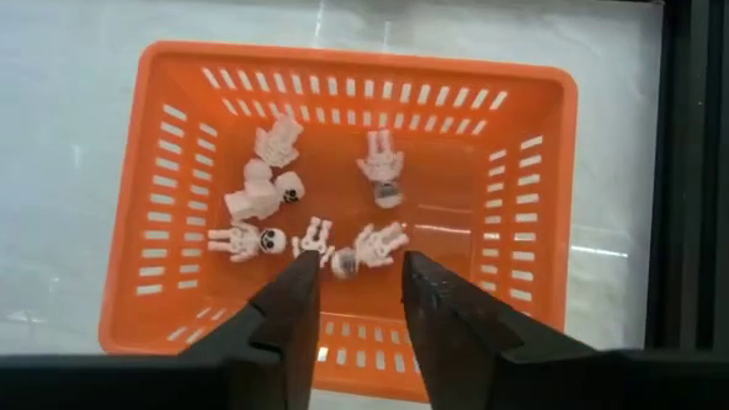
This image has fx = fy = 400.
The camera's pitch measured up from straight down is 5°.
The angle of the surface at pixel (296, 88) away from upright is 11°.
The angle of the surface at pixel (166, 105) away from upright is 15°.
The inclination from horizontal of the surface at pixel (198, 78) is 76°.
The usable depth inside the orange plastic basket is 5 centimetres.
